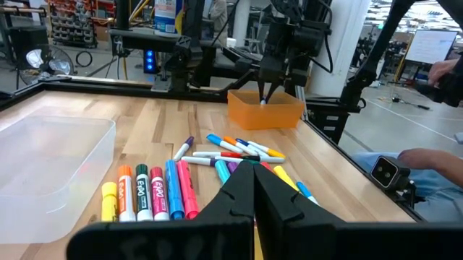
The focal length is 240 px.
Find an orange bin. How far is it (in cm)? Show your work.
Position in the image: (277, 115)
Edge pixels: (228, 110), (303, 110)
Apparent size = 303 - 228 = 75 px
Actual size ~ 20.4 cm
Depth = focal length * actual size / apparent size = 240 * 20.4 / 75 = 65.3 cm
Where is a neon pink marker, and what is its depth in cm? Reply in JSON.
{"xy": [190, 204], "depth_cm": 30.0}
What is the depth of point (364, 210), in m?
0.364
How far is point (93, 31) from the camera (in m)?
3.846
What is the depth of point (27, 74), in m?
3.362
